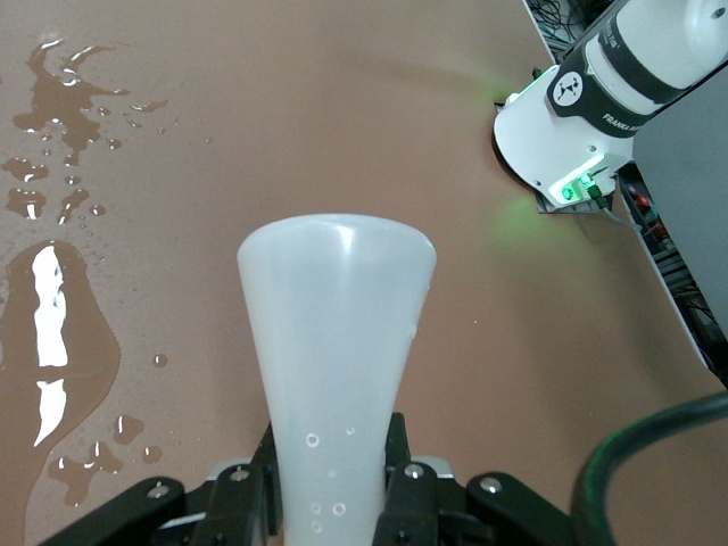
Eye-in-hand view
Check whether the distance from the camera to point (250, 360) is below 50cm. yep
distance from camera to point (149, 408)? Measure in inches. 12in
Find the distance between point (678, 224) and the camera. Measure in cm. 119cm
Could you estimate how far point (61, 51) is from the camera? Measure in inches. 15in
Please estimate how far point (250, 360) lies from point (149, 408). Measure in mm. 78mm
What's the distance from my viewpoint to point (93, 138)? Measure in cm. 37cm
